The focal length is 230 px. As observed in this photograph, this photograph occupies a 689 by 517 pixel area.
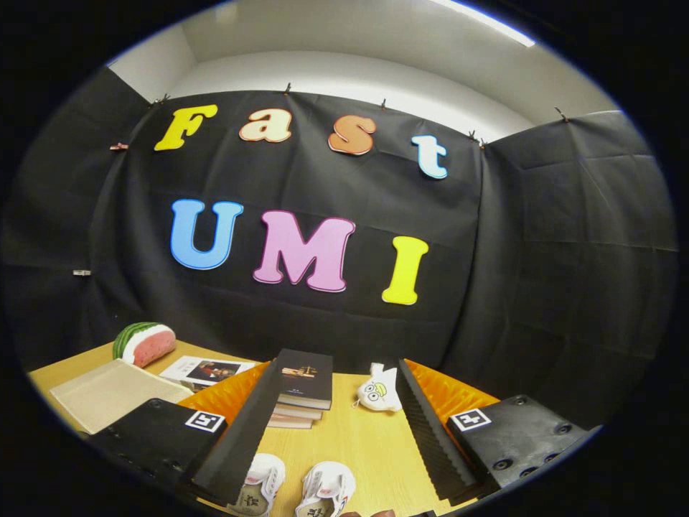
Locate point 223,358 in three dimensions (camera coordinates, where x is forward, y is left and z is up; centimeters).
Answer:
(68.4, 43.0, -40.3)

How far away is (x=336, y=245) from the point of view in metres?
0.901

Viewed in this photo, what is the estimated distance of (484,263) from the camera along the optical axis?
3.369ft

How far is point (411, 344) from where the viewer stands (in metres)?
0.966

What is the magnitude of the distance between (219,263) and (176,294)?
0.246 meters

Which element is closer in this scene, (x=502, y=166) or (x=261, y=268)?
(x=261, y=268)

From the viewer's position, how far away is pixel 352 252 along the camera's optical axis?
0.916 meters

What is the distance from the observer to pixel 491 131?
3.826 feet

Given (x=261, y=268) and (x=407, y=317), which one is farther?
(x=407, y=317)

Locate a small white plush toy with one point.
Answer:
[379, 392]

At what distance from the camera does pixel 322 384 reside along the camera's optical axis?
0.469 meters

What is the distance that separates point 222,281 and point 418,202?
2.961ft

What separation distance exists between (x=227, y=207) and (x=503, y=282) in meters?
1.241

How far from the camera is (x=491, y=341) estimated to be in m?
0.853

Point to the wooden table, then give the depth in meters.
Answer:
[357,437], 0.385 meters

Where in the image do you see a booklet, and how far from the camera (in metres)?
[207,371], 0.490 metres

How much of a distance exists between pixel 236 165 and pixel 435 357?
4.407 ft

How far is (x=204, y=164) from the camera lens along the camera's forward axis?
794 millimetres

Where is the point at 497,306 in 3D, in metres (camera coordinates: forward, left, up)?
(0.898, -0.702, -0.247)

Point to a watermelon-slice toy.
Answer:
(146,342)

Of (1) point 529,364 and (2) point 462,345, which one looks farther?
(2) point 462,345
